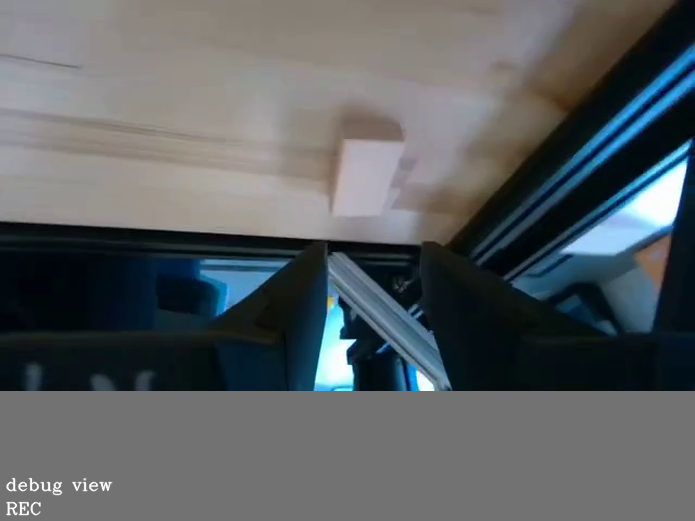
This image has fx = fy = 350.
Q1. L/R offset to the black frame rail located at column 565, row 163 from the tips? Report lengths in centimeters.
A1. right: 11.0 cm

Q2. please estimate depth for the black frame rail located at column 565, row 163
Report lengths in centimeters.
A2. 19.4 cm

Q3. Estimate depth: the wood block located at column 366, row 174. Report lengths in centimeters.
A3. 20.0 cm

